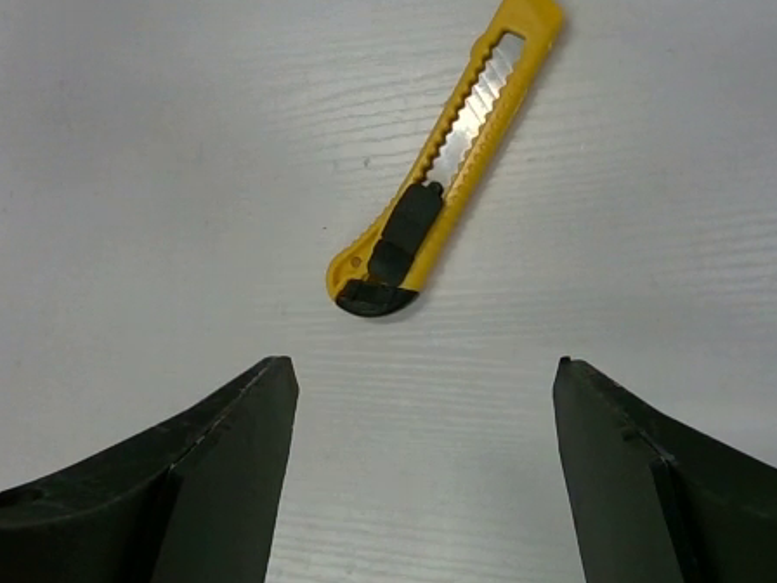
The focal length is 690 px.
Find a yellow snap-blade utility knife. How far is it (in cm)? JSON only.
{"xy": [378, 276], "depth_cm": 23.3}
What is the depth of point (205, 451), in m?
0.093
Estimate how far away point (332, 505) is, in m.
0.245
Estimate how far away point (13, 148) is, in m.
0.298
